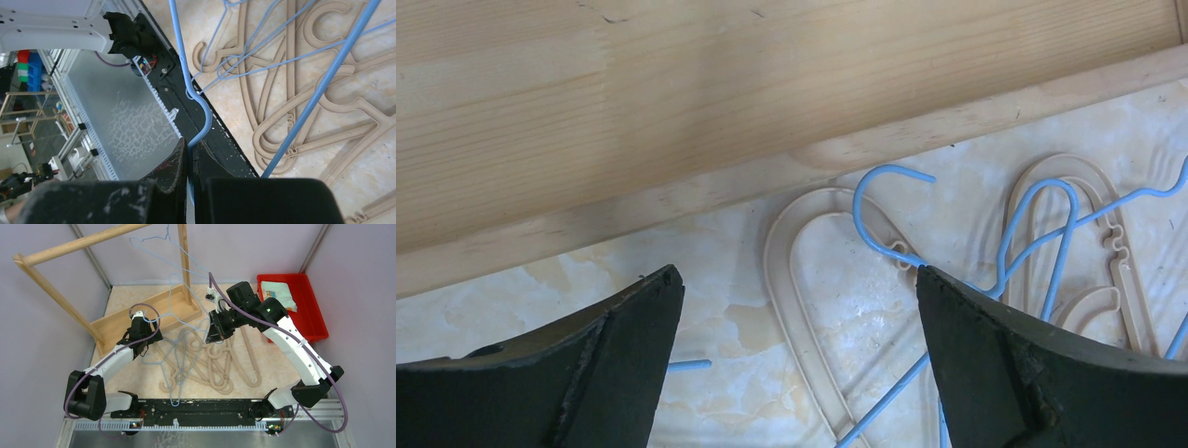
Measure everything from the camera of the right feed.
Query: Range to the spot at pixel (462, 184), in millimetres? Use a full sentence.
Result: Relative to the camera, the spot at pixel (462, 184) sits at a depth of 188 millimetres.
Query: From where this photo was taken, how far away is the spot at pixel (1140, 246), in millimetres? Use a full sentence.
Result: From the viewpoint of this photo, the spot at pixel (1140, 246) is 262 millimetres away.
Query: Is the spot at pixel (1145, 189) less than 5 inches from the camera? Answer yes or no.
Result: No
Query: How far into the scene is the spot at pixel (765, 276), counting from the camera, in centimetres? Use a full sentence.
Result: The spot at pixel (765, 276) lies at roughly 21.7 centimetres from the camera.
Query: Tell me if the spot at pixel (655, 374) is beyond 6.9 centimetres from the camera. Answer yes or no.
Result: Yes
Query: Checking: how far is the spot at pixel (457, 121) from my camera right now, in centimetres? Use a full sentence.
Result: Along the camera's viewing axis, the spot at pixel (457, 121) is 18.7 centimetres out.
